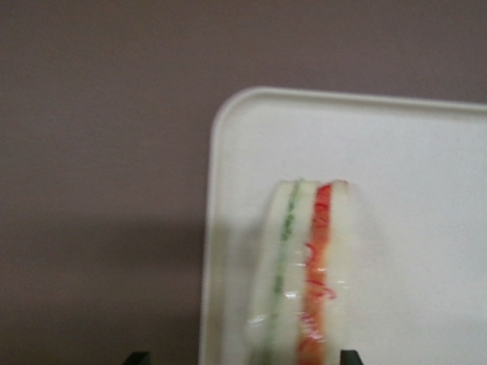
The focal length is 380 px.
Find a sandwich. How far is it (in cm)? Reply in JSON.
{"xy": [301, 301], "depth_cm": 18.3}
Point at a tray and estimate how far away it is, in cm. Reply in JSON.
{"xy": [450, 218], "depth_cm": 25.9}
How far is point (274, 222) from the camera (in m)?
0.213
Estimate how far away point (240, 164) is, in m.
0.257
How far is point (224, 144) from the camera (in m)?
0.256
